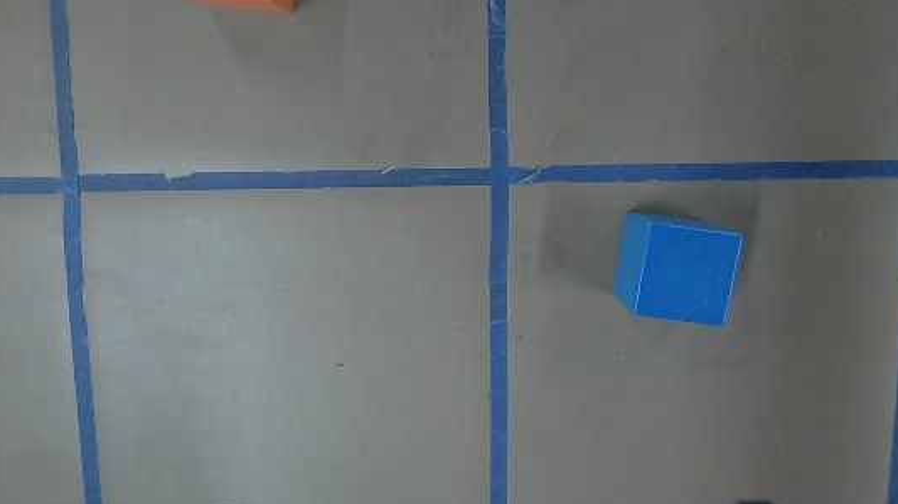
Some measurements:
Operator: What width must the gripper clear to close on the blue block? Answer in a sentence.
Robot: Side to side, the width of the blue block is about 62 mm.
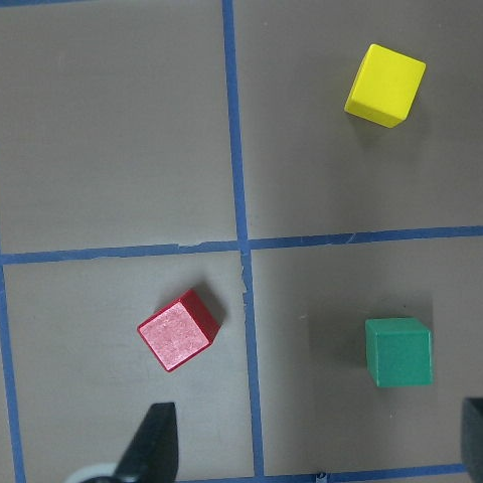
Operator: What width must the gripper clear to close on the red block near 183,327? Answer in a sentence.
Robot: Side to side, the width of the red block near 183,327 is about 62 mm.
